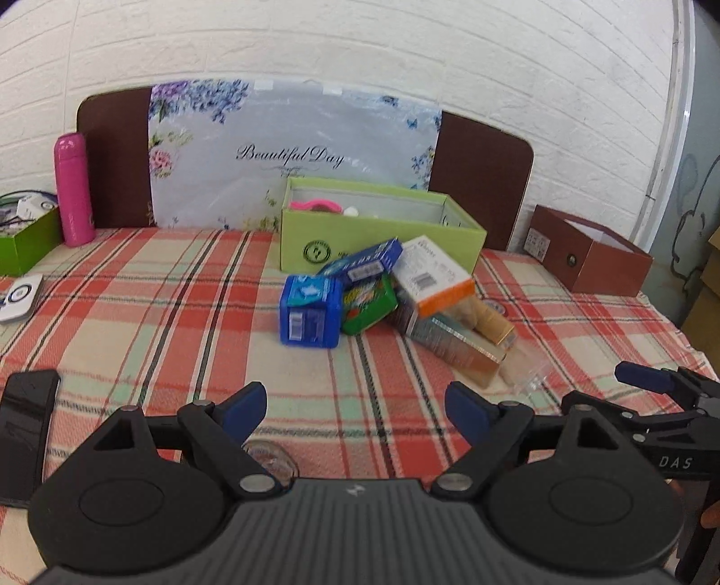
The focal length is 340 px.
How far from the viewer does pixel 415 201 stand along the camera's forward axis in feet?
1.801

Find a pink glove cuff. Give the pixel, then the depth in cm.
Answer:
(315, 206), 38.2 cm

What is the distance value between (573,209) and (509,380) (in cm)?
55.9

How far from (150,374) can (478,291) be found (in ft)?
1.427

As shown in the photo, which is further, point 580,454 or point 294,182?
point 294,182

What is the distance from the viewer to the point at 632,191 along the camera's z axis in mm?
627

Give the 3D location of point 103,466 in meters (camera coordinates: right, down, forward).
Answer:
(-0.058, 0.037, 0.053)

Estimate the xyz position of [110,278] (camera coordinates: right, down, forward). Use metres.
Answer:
(-0.322, -0.034, 0.354)

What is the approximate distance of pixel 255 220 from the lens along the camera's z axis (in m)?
0.537

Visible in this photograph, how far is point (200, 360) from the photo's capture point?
0.285 m

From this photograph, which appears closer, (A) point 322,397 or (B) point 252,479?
(B) point 252,479

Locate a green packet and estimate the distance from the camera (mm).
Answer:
(369, 304), 331 mm

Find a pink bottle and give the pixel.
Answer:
[72, 189]

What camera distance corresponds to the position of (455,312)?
1.162 ft

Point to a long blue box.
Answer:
(365,264)

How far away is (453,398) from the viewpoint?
0.129 m

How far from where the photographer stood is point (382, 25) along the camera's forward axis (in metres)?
0.398

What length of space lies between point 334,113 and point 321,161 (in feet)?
0.271

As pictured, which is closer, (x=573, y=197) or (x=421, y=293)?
(x=421, y=293)

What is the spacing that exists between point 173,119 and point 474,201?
0.542m

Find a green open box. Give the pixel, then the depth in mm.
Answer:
(360, 229), 404 mm

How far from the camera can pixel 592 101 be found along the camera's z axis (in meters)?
0.490

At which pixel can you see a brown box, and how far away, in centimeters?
[590,257], 48.2 centimeters
